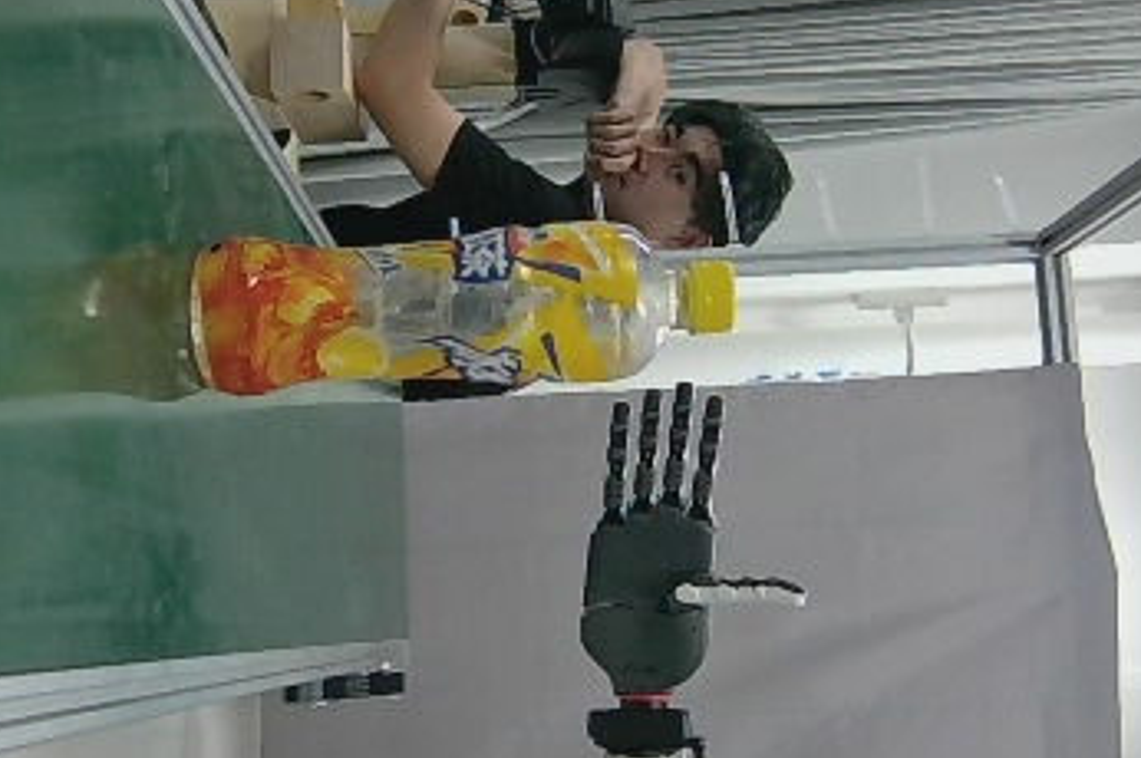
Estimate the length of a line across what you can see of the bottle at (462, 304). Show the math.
Physical size ≈ 6.2 cm
Endpoints: (460, 240), (466, 381)
Apparent size = √((466 − 460)² + (381 − 240)²) = 141 px
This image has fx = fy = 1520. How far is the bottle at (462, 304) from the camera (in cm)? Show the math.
Distance = focal length × physical size / apparent size = 1520 × 6.2 / 141 = 66.8 cm
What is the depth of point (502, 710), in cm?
166.4
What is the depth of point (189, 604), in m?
0.60
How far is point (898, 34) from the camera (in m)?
2.94
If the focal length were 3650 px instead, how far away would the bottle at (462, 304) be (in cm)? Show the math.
Distance = focal length × physical size / apparent size = 3650 × 6.2 / 141 = 160.5 cm
